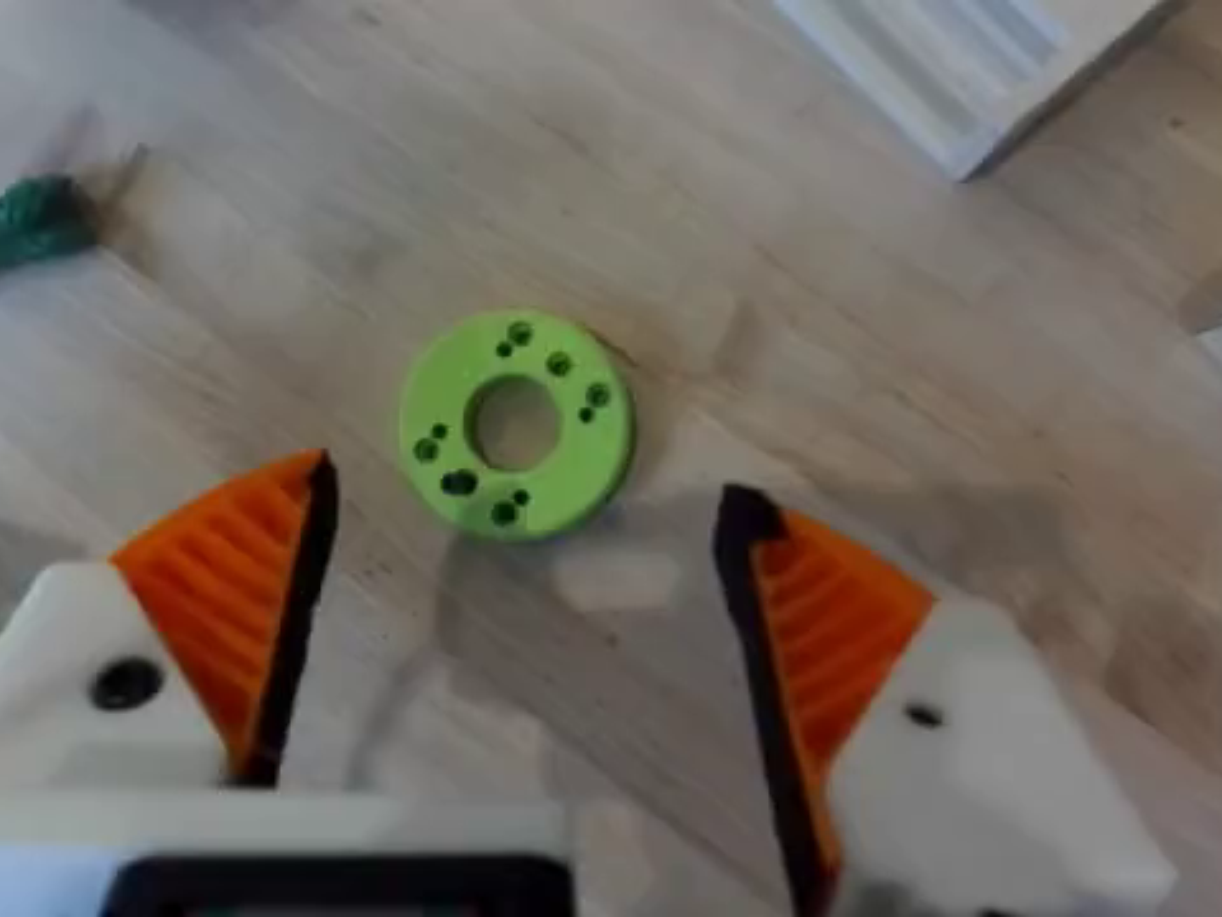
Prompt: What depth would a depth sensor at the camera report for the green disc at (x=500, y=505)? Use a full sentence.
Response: Relative to the camera, the green disc at (x=500, y=505) sits at a depth of 352 mm.

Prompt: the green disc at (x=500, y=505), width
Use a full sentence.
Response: A gripper closing on the green disc at (x=500, y=505) needs an opening of about 87 mm.

